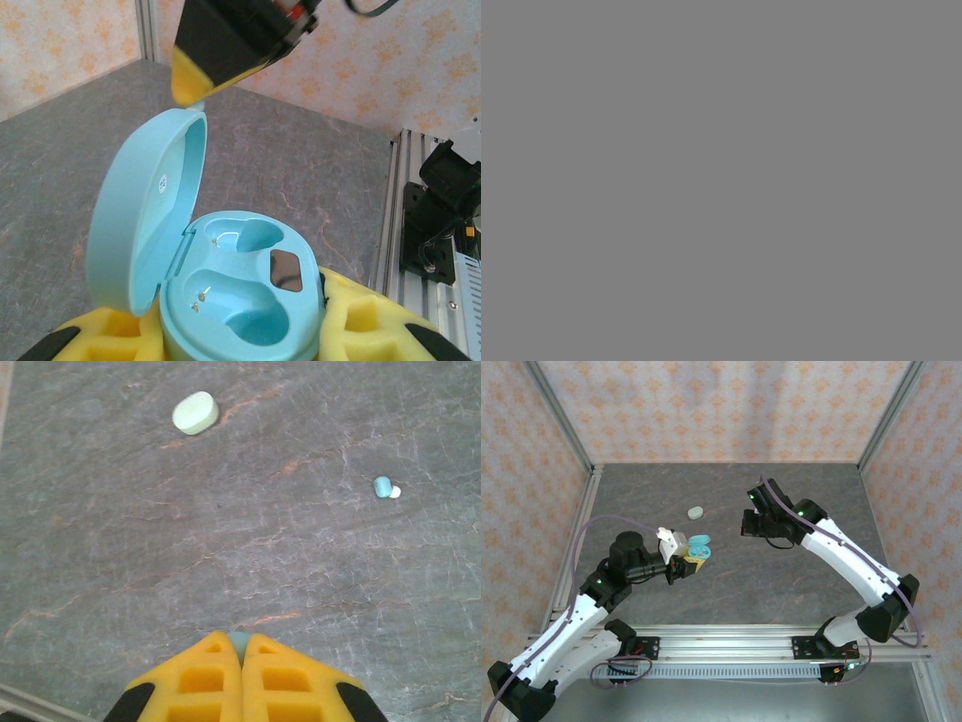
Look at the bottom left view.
The width of the closed pale green oval case at x=195, y=412 is 6.0 cm.
For the tiny pale bluish earbud at x=239, y=641 versus the closed pale green oval case at x=195, y=412, the deeper object is the closed pale green oval case.
distance from the closed pale green oval case at x=195, y=412 to the tiny pale bluish earbud at x=239, y=641 is roughly 34.5 cm
